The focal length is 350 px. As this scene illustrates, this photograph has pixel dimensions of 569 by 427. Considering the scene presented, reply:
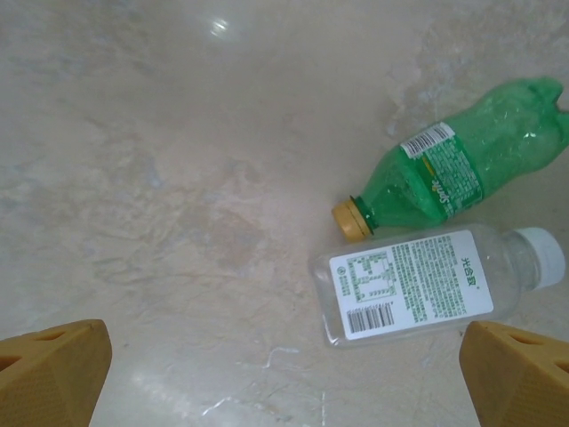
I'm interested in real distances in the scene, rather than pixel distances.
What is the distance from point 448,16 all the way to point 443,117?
92mm

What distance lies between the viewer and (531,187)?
0.265 metres

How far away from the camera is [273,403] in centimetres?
25.3

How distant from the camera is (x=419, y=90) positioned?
285mm

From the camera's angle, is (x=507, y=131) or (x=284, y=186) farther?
(x=284, y=186)

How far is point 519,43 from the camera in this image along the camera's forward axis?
0.285 metres

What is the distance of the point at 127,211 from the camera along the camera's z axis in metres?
0.287

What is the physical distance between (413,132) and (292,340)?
0.188m

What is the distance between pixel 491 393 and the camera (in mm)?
81

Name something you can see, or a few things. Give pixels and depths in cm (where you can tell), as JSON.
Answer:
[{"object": "plastic bottles", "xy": [400, 289], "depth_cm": 22.1}, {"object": "green bottle", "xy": [462, 160], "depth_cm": 21.4}, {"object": "clear bottle", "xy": [418, 280]}]

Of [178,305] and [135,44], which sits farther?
[135,44]

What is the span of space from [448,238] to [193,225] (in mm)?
187

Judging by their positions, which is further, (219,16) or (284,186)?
(219,16)

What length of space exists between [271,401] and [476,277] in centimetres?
16.6

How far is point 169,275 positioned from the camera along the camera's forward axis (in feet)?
0.902

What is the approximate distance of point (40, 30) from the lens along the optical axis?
324 millimetres

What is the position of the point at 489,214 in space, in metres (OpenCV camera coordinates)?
(0.157, 0.003, 0.264)

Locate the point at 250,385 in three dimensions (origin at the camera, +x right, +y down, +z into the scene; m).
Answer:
(-0.024, 0.128, 0.256)
